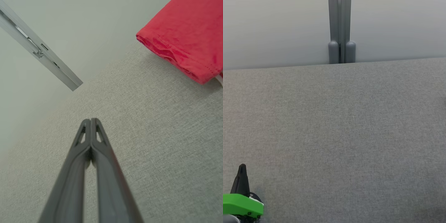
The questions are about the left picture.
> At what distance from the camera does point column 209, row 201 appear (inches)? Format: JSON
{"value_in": 5.4}
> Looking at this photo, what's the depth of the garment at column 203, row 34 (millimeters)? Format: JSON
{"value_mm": 190}
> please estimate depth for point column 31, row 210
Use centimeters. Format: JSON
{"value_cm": 23.5}
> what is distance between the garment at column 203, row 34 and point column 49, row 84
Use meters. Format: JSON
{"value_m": 0.672}
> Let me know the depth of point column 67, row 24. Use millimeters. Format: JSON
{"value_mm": 585}
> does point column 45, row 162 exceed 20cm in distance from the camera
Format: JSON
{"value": true}
